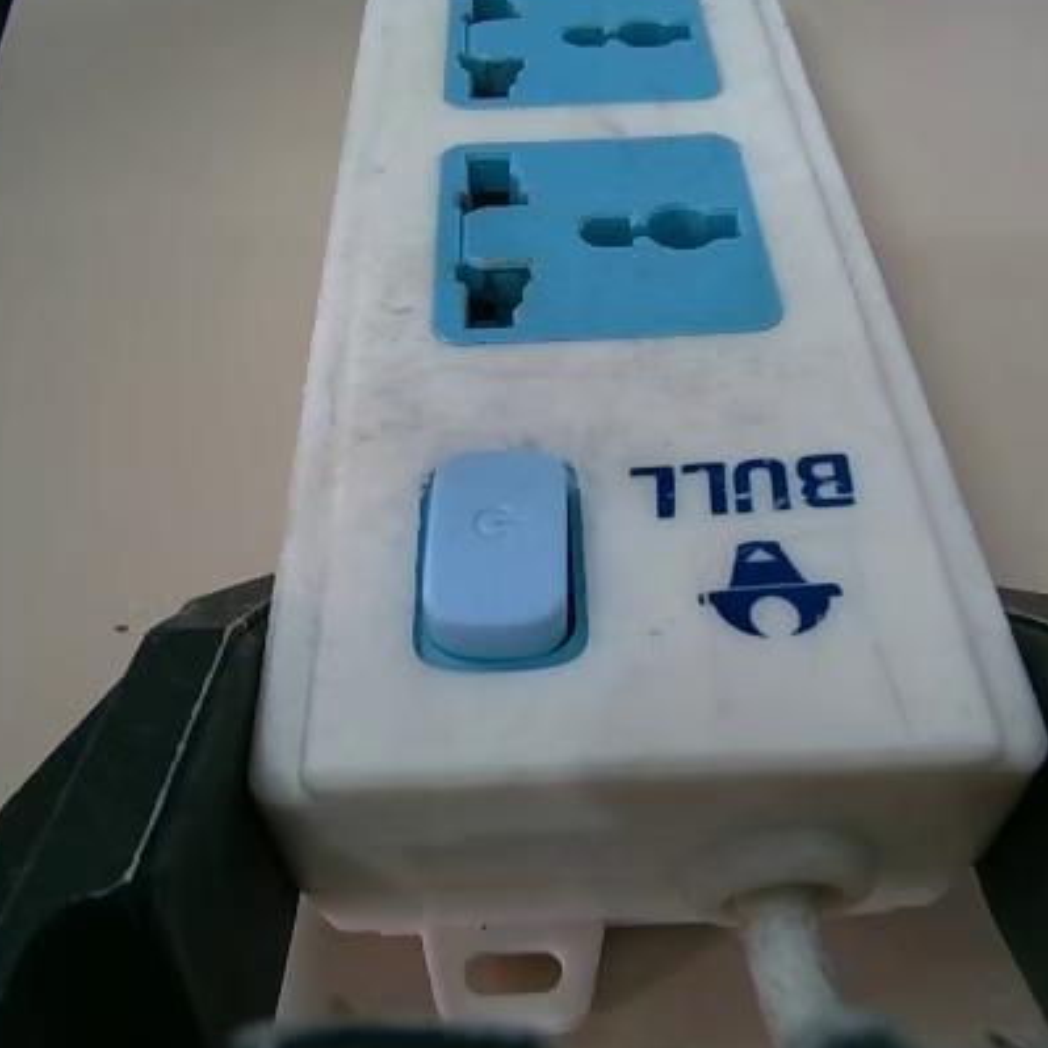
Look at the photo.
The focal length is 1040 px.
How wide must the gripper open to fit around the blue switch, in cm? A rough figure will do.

1 centimeter

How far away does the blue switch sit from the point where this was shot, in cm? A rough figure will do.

8 centimeters

